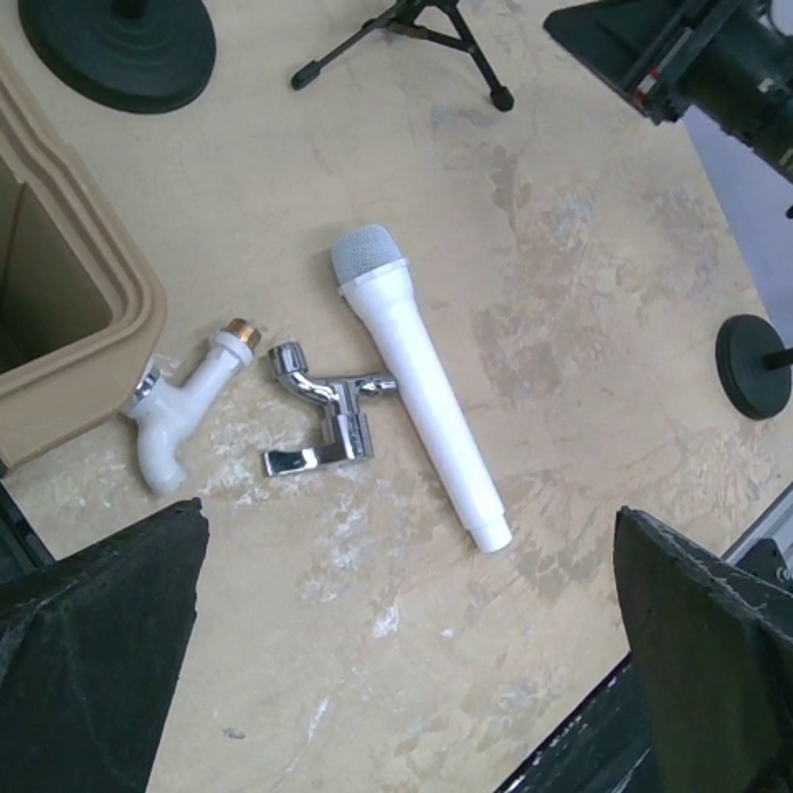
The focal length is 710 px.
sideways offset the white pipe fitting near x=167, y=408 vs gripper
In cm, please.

Left 14.4 cm

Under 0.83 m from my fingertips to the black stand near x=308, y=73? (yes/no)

Yes

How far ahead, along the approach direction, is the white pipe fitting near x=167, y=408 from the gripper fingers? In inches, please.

6.8 in

